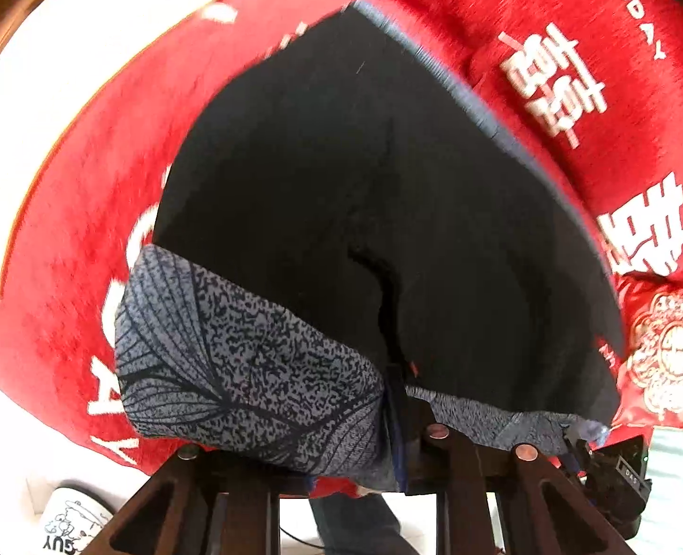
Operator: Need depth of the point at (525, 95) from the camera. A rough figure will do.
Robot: It's 27 centimetres away.
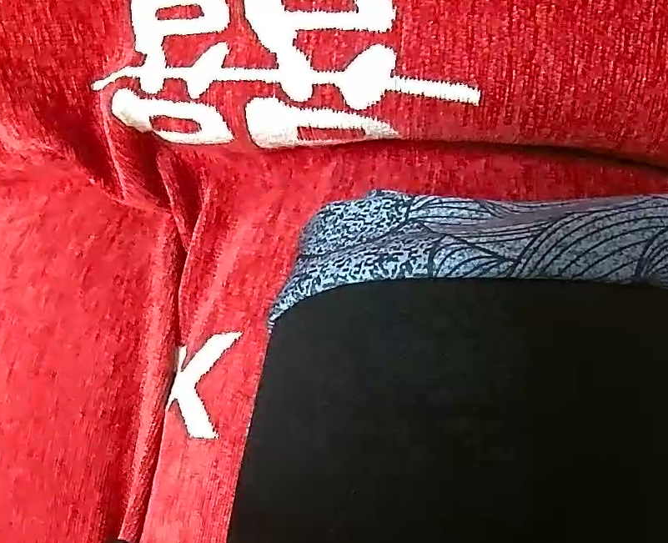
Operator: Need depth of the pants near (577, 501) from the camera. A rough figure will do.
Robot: It's 10 centimetres away.
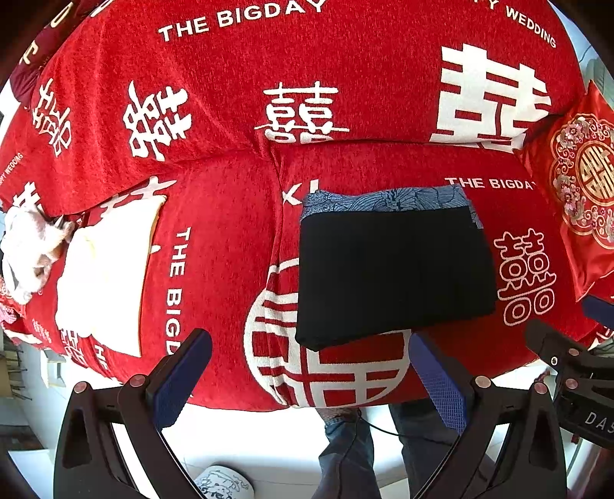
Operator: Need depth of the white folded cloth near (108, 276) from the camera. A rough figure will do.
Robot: It's 41 centimetres away.
